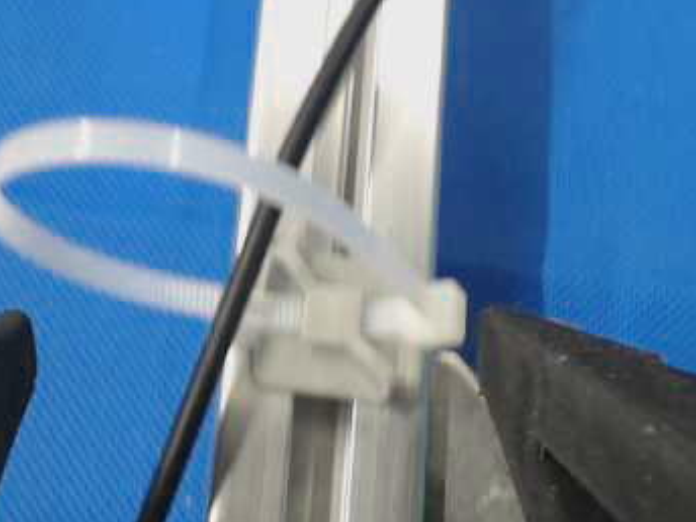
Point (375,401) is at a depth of 0.177 m.
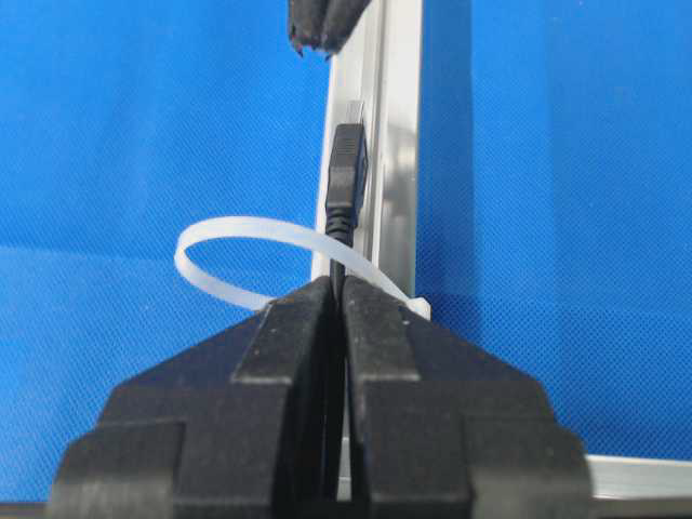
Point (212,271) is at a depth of 0.224 m.
